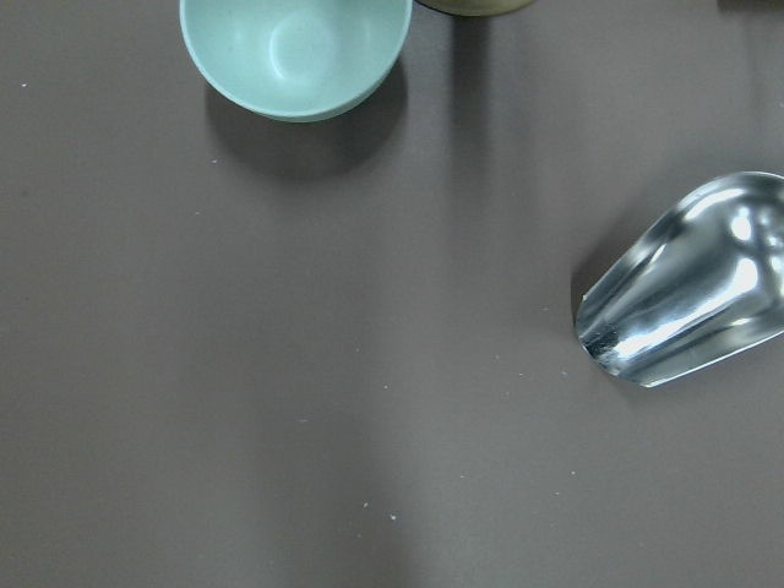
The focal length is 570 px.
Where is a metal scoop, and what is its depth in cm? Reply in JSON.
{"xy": [692, 297], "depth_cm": 34.3}
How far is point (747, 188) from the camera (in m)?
0.34
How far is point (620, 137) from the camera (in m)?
0.37
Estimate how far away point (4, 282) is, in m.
0.38
